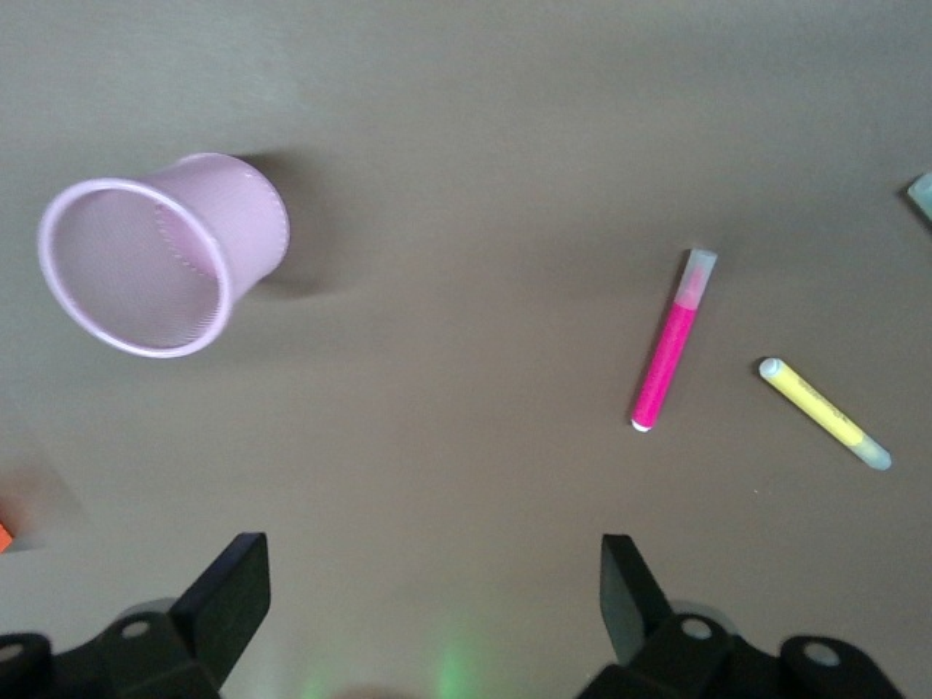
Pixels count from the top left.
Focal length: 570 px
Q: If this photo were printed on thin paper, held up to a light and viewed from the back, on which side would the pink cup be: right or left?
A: Right.
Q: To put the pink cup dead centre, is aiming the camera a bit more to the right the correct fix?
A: No.
